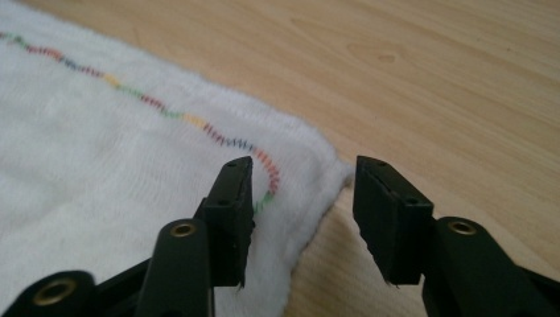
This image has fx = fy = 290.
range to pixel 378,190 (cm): 7.9
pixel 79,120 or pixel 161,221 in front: pixel 161,221
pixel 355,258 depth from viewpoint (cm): 11.0
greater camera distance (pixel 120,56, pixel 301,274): pixel 120,56
